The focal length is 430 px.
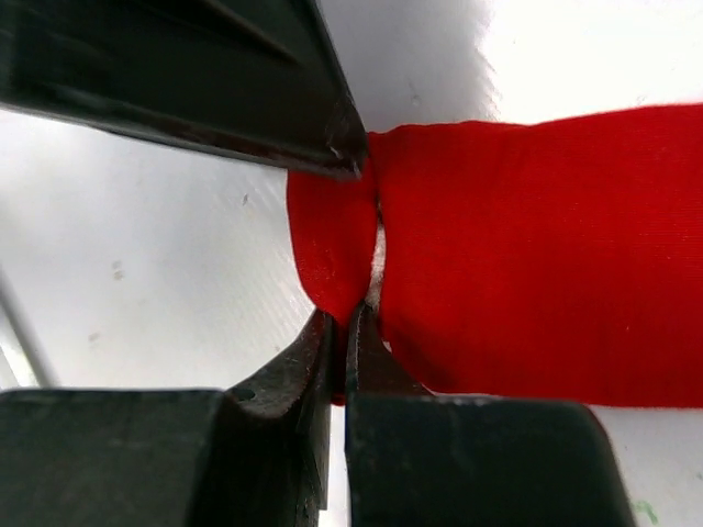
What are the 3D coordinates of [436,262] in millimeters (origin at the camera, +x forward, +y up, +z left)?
(135, -1, -24)

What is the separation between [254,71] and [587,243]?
9.6 cm

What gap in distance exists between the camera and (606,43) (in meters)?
0.12

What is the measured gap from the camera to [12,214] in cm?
24.2

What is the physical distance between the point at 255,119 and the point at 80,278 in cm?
18.2

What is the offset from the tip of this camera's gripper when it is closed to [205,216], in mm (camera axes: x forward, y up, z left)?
(33, 37, 60)

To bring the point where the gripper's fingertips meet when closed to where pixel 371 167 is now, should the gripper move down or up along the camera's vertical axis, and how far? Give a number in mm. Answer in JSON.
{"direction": "up", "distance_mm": 49}

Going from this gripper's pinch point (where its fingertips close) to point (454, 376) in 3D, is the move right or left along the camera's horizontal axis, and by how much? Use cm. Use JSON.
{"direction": "right", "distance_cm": 3.5}

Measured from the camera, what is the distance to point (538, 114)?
12.5 cm

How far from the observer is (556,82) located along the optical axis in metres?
0.12

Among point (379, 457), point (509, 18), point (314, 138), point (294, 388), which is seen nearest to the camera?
point (379, 457)

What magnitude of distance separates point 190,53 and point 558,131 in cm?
9.7

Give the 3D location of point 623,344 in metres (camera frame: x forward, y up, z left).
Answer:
(0.116, -0.022, -0.071)

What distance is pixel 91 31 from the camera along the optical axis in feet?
0.22

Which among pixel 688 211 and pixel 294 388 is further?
pixel 688 211

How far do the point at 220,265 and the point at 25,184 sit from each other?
0.469 ft

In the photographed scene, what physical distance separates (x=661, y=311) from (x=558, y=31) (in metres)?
0.08

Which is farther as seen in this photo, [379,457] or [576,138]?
[576,138]

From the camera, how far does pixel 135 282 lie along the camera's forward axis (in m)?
0.20

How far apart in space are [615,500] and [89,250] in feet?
0.80

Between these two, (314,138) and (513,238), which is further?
(513,238)

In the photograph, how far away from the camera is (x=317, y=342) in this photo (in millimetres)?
108

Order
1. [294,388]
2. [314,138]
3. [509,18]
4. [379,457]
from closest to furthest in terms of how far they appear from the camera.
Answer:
[379,457]
[294,388]
[314,138]
[509,18]

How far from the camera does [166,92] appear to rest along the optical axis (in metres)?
0.08

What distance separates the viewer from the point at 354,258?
0.467 ft

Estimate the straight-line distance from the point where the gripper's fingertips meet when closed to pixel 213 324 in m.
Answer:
0.07

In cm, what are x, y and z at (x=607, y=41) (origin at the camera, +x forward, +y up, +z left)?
(11.6, 6.0, -6.7)
